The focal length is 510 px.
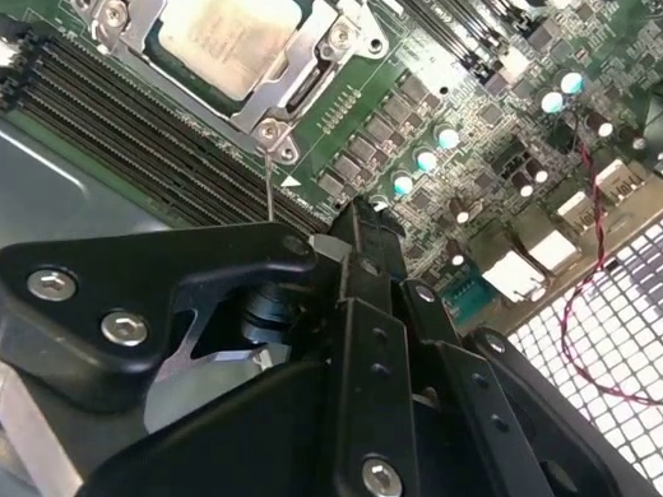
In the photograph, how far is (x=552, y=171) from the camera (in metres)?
0.216

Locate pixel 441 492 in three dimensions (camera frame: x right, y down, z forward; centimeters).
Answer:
(1.6, 3.5, 7.2)

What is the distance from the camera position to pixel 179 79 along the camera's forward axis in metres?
0.196

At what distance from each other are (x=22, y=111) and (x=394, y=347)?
0.630 ft

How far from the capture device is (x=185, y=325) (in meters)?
0.093

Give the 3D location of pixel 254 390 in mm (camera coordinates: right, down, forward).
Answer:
(-12, 21, 76)

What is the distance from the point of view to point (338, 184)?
21.5cm

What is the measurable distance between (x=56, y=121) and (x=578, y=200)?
0.217 metres

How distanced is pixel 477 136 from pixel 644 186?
0.068 metres

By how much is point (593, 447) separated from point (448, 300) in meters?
0.157

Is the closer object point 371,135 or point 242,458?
point 242,458

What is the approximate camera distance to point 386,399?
0.077 m

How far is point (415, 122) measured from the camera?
206mm

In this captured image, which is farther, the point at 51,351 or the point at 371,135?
the point at 371,135

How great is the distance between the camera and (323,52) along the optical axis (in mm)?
191

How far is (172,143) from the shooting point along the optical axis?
0.212 metres

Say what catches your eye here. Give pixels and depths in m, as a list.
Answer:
- thin metal lever rod [269,177]: 0.218 m
- cpu cover [318,68]: 0.193 m

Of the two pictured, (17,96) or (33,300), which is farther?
(17,96)
